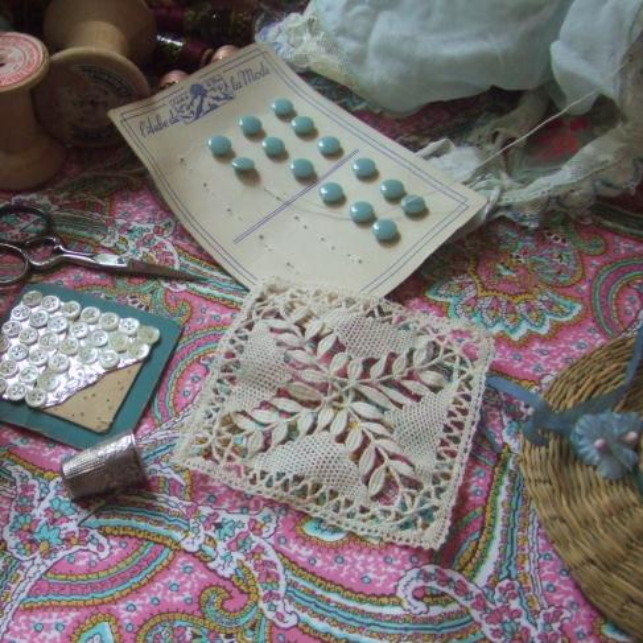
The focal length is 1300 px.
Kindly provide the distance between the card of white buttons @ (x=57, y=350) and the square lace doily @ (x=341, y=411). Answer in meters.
0.098 meters

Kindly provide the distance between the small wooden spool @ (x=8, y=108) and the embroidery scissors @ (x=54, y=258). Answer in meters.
0.056 meters

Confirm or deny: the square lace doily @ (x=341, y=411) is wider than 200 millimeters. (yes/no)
no

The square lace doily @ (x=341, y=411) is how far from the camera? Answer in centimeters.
42.3 centimeters

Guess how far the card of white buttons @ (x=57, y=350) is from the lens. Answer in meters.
0.441 meters

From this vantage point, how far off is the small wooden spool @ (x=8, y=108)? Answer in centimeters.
46.5 centimeters

